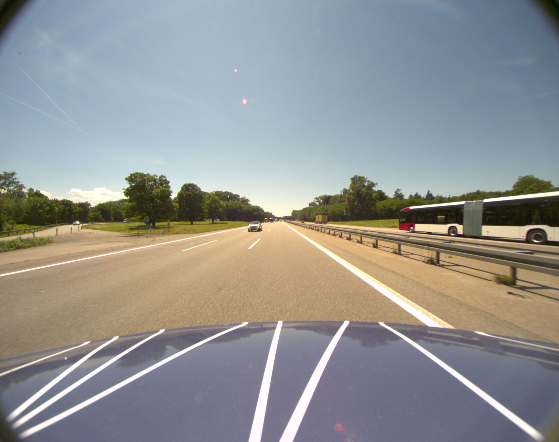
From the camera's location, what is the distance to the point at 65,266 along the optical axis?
851 cm

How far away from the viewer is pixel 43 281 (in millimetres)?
6244

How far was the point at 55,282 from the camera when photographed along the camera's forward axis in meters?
6.01

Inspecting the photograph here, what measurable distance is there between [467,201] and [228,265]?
71.1 feet

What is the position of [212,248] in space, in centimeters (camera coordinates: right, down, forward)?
(-434, 162, 1255)

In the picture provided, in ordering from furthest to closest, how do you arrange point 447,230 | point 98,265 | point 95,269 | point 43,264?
point 447,230 → point 43,264 → point 98,265 → point 95,269

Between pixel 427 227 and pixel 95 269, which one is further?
pixel 427 227

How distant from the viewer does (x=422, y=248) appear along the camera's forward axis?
6.50 metres

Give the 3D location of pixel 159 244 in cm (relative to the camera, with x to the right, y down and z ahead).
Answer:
(-1015, 176, 1640)

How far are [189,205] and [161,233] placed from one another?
174 ft

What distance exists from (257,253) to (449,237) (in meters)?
19.9

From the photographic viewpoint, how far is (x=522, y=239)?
13401mm

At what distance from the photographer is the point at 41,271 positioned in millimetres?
7987

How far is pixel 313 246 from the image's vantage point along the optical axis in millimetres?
11908

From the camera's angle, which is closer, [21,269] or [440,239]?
[21,269]

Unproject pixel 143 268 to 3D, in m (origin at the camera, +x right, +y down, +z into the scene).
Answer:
(-5.27, 1.75, 7.55)

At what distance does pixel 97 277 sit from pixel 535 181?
417 feet

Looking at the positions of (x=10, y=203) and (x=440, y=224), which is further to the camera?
(x=10, y=203)

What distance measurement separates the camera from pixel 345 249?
34.7 feet

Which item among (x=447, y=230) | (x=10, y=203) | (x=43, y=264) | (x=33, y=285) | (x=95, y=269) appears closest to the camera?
(x=33, y=285)

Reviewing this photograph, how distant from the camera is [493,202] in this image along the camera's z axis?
605 inches

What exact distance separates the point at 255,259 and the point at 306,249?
3.46m

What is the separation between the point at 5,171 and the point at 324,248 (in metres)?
59.4
